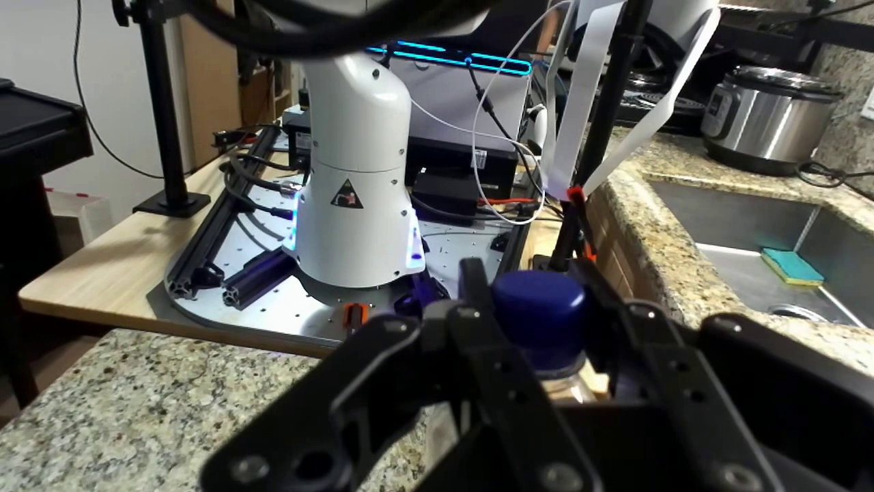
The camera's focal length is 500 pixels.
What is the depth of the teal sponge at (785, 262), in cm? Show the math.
Physical size ≈ 12.6 cm
Endpoints: (769, 247), (811, 286)
Size in the image = √((811 − 769)² + (286 − 247)²) = 57 px
Depth = focal length × physical size ÷ size in the image = 500 × 12.6 ÷ 57 = 110.5 cm
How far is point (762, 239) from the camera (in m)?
1.145
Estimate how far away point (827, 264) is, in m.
1.058
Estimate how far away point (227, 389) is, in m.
0.402
